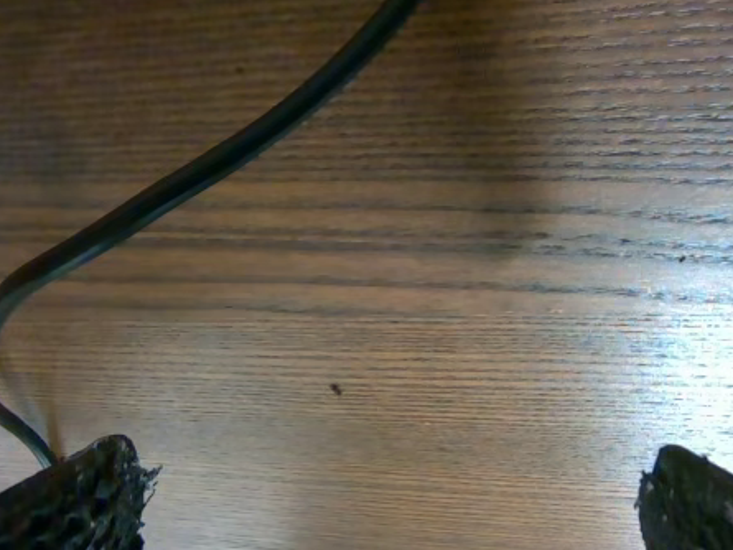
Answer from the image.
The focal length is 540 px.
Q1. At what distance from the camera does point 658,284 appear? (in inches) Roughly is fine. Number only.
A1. 5

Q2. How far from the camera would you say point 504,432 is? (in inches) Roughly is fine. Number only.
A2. 6

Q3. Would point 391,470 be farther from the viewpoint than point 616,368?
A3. Yep.

